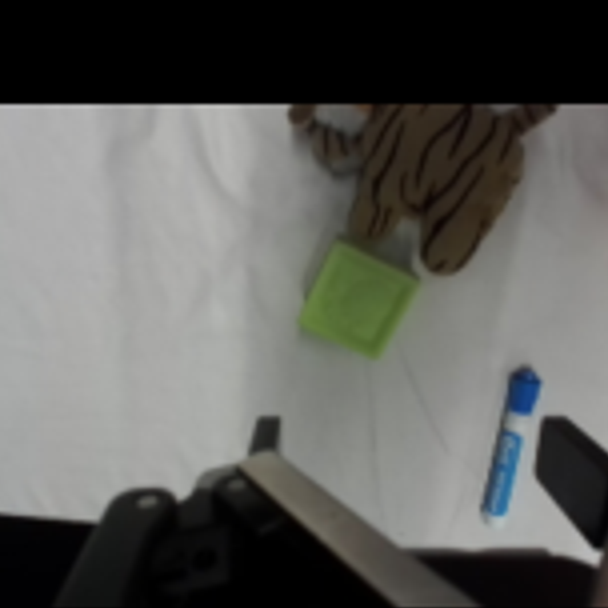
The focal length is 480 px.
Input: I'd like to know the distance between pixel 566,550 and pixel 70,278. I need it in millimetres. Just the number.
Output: 431
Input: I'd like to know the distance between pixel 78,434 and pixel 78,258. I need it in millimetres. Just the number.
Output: 140
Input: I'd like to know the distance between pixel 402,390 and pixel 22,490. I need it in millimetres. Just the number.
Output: 325
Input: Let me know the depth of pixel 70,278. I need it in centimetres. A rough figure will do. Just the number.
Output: 35
